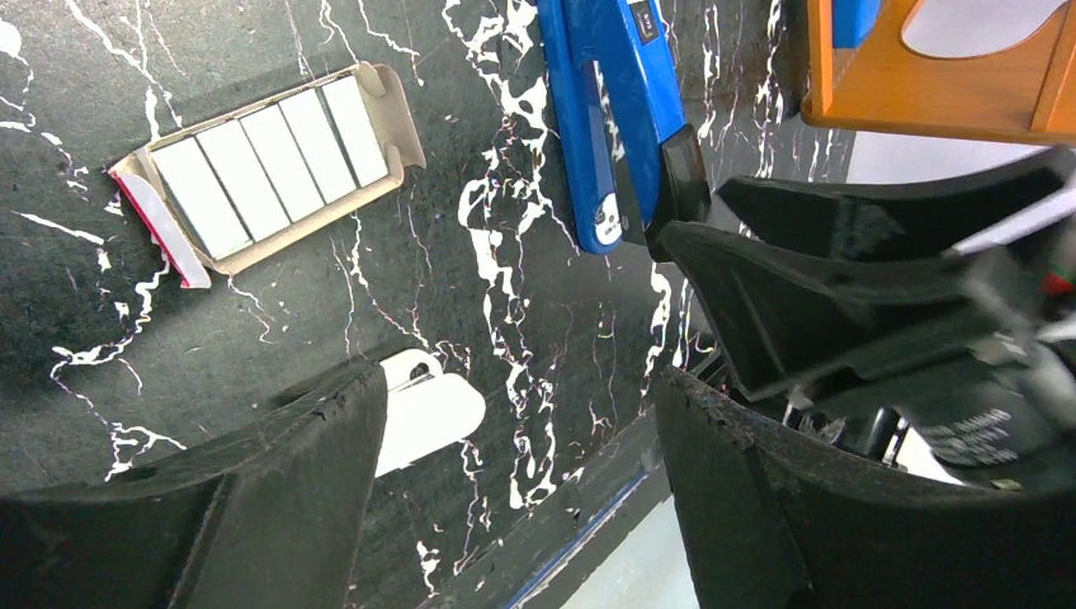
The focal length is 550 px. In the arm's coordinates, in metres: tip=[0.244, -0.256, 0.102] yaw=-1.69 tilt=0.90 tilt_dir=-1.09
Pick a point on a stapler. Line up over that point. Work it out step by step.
Stapler: pixel (603, 34)
Spot straight below the gripper: (348, 289)
Error right in the picture ≈ 0.108 m
Error up in the picture ≈ 0.089 m
Picture right, in the arm's axes = (cos(yaw), sin(yaw)) = (cos(-1.69), sin(-1.69)) = (-0.119, -0.993)
Picture up, in the arm's axes = (-sin(yaw), cos(yaw)) = (0.993, -0.119)
Move = error right * picture right + error up * picture up = 0.108 * (-0.119, -0.993) + 0.089 * (0.993, -0.119) = (0.076, -0.118) m
New position = tip + move = (0.244, -0.256) + (0.076, -0.118) = (0.320, -0.374) m
Length of the move = sqrt(0.076^2 + (-0.118)^2) = 0.140 m
Lined up already (within 0.02 m)? 0.140 >= 0.02, so no
